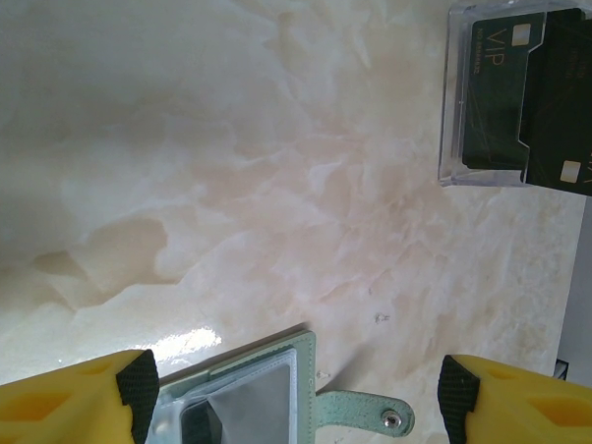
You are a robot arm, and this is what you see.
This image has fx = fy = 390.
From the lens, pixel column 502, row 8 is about 8.7 inches away.
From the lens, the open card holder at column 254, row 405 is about 6.4 inches away.
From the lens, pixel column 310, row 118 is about 6.7 inches away.
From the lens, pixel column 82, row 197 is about 4.6 inches away.
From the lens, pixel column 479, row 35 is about 9.1 inches away.
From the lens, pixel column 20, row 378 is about 4.5 inches away.
